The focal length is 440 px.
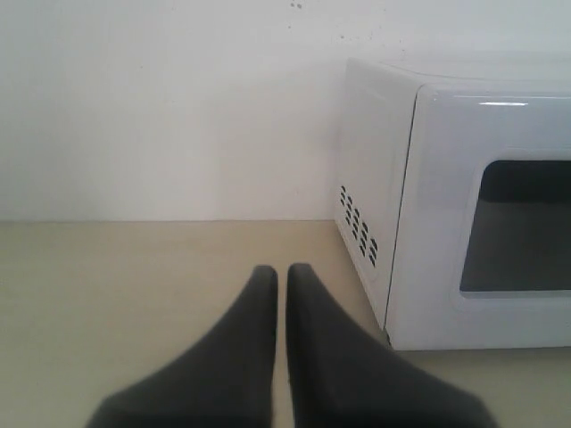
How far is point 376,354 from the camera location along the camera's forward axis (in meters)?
0.073

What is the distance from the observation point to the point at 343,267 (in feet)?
1.914

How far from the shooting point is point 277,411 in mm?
355

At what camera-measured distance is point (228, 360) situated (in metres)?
0.069

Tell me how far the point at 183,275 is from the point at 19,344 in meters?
0.182

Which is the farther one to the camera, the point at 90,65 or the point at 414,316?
the point at 90,65

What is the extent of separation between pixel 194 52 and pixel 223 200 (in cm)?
21.8

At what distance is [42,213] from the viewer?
2.163 feet

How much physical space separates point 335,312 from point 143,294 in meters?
0.461

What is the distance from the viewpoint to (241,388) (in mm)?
59

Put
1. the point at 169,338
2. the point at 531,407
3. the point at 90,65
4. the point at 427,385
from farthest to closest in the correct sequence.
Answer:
the point at 90,65 > the point at 169,338 > the point at 531,407 > the point at 427,385

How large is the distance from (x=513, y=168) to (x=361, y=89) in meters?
0.220

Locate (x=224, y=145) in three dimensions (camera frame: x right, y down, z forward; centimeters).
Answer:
(-8.6, -7.0, 63.6)

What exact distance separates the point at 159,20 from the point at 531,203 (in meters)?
0.473

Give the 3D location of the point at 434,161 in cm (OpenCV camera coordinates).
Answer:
(11.5, -2.5, 33.5)

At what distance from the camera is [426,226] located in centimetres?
35.9

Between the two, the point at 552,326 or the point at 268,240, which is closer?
the point at 552,326

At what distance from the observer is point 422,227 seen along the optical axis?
0.360 metres

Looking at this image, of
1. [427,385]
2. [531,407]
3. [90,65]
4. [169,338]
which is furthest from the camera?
[90,65]

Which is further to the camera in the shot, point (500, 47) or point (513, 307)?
point (500, 47)

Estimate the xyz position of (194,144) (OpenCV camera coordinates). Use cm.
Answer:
(-12.9, -7.2, 63.2)

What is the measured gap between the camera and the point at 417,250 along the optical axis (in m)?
0.368

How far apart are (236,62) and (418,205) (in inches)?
13.70
